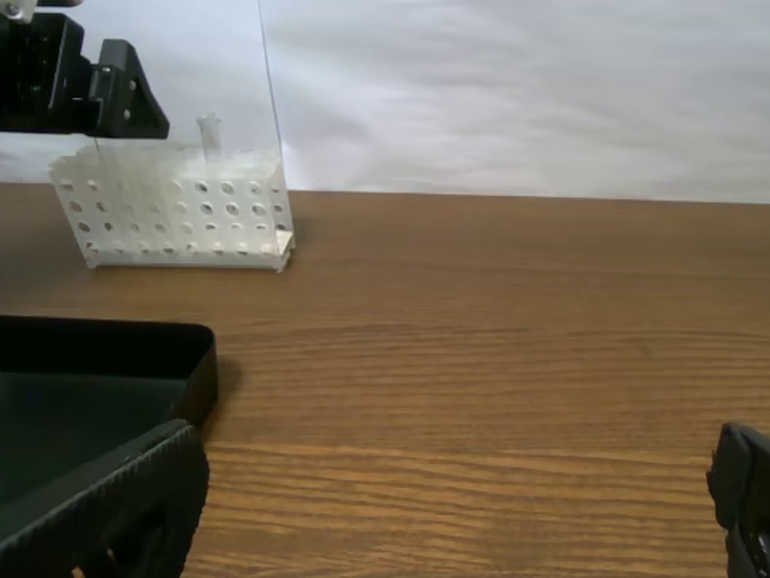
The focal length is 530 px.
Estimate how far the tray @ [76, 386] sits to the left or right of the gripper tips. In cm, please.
Should be 25.9 cm left.
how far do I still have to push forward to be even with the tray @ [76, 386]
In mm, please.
Approx. 163 mm.
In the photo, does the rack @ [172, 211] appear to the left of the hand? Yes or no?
Yes.
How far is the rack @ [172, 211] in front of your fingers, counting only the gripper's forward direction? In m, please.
About 0.321 m along the axis.
